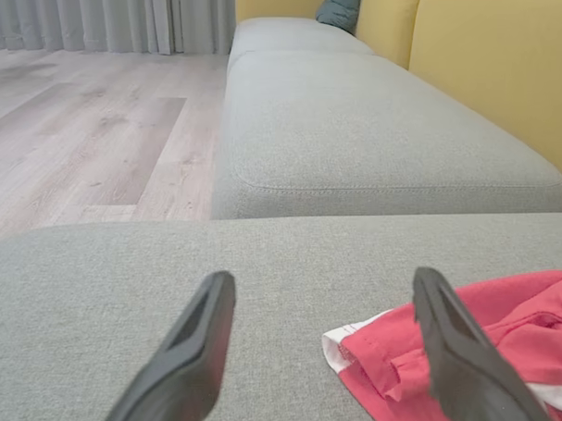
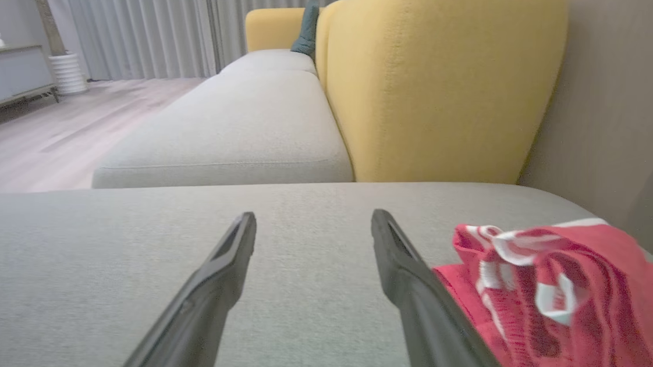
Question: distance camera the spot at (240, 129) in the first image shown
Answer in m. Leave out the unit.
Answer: 0.83

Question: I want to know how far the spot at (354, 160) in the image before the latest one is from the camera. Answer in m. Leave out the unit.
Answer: 0.67

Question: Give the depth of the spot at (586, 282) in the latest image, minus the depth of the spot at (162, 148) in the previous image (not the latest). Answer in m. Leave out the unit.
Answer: -1.60

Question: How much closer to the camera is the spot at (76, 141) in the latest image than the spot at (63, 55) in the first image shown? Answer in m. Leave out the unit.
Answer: 1.80

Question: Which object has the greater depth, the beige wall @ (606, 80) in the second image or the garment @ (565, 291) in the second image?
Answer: beige wall

